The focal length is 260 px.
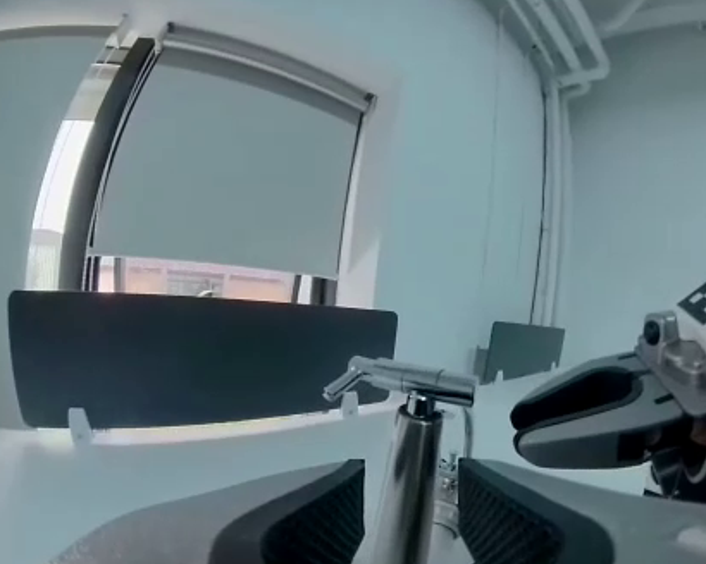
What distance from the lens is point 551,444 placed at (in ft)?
0.310

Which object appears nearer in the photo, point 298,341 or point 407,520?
point 407,520

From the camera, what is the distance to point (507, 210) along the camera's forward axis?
1.075m

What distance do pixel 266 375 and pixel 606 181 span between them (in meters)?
2.064

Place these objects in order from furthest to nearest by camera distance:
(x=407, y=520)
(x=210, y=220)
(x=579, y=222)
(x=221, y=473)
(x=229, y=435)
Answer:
1. (x=579, y=222)
2. (x=210, y=220)
3. (x=229, y=435)
4. (x=221, y=473)
5. (x=407, y=520)

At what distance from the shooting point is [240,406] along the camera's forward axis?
48.2 cm

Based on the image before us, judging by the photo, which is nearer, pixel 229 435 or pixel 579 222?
pixel 229 435

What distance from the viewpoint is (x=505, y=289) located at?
1068mm

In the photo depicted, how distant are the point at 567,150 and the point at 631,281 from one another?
38.05 inches

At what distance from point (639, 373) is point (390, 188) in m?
0.744

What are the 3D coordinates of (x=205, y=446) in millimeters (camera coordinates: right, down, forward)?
(-292, 284, 415)

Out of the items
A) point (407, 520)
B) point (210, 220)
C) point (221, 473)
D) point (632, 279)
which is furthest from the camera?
point (632, 279)

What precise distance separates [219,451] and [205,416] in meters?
0.075

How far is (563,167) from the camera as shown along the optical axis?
1280 millimetres

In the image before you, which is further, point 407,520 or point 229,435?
point 229,435

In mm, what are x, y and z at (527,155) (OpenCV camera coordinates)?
(903, -752, 1195)

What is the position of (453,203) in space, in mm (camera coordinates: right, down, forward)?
(348, -295, 894)

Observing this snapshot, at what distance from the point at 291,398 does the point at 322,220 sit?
0.566 m

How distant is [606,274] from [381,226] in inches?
56.86

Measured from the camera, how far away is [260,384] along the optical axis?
503 millimetres

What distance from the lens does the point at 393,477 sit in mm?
100

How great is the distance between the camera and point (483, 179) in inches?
38.87

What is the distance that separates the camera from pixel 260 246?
0.788 meters
